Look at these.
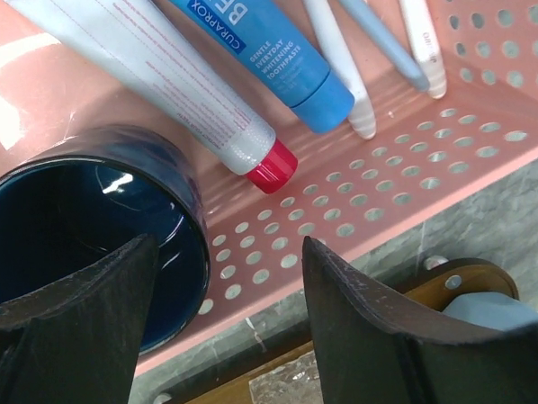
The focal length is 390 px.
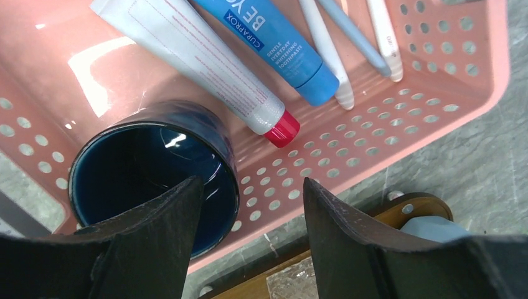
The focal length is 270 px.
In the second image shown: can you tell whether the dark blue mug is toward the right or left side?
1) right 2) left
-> 2
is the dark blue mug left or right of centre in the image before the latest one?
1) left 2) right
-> 1
